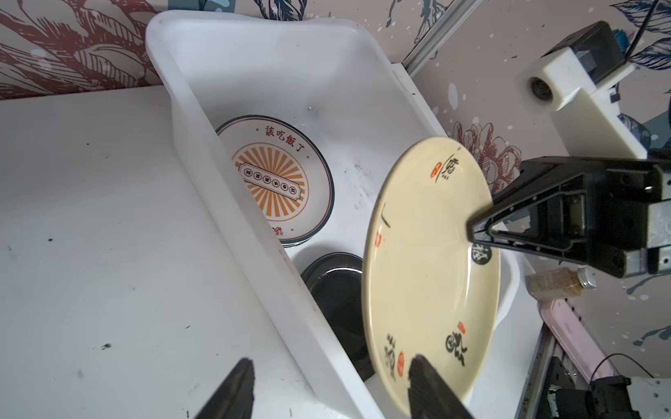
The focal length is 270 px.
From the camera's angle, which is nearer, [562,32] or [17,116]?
[17,116]

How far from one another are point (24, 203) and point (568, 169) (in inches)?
18.07

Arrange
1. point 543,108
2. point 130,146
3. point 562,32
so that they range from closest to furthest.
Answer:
1. point 543,108
2. point 130,146
3. point 562,32

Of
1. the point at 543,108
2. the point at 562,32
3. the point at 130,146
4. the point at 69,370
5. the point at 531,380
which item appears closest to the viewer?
the point at 543,108

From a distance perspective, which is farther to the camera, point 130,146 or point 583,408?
point 583,408

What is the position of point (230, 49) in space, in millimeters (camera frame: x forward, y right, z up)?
(297, -114, 162)

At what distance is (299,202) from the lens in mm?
388

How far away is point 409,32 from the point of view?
69.2 centimetres

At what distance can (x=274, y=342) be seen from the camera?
32.1 centimetres

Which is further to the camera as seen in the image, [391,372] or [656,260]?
[656,260]

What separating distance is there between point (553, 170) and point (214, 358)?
34.3 centimetres

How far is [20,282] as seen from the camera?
9.14 inches

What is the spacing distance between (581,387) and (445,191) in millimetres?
720

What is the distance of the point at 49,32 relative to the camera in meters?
0.27

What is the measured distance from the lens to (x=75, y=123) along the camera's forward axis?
300 millimetres

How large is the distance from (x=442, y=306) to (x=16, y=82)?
1.500 feet

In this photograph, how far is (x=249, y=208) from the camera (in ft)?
0.69

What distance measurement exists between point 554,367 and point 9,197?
89.7 cm

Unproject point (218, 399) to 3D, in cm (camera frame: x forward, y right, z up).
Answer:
(7.2, -3.1, -4.8)

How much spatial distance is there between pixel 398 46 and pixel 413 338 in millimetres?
731

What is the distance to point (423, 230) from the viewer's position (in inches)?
6.93

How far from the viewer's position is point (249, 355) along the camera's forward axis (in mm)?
302

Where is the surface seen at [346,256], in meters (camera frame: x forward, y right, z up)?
(0.390, 0.015, -0.062)
